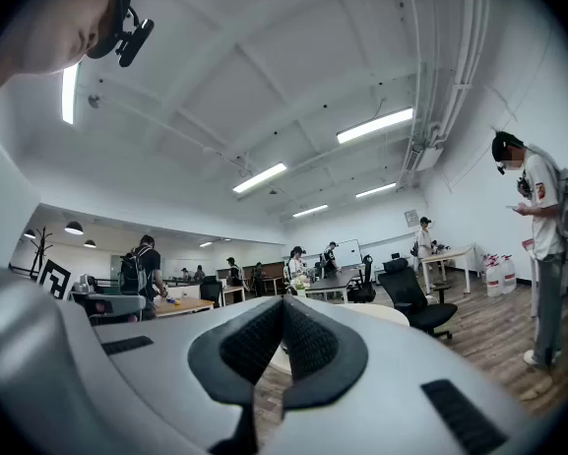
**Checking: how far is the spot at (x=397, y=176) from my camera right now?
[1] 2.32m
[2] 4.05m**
[2] 4.05m

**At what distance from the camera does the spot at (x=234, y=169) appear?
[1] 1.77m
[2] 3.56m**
[2] 3.56m

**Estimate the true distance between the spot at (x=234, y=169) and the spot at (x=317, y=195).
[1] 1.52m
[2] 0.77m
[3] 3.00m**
[3] 3.00m

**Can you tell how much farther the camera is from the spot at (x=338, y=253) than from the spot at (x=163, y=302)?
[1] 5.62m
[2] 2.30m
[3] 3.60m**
[3] 3.60m

